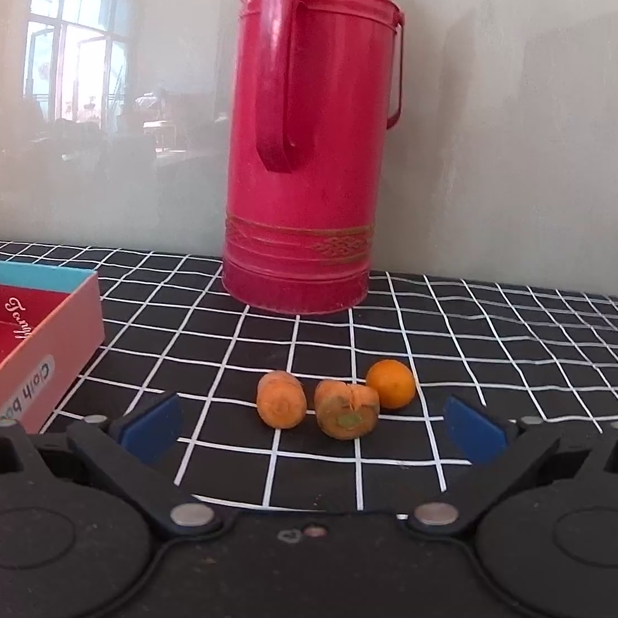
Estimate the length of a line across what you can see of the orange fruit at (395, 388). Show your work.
Physical span ≈ 3.3 cm
Edges: (378, 362), (406, 404)
Span in pixels = √((406 − 378)² + (404 − 362)²) = 50 px
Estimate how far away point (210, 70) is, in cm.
41.7
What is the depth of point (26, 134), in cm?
43.9
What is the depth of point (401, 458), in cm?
21.9
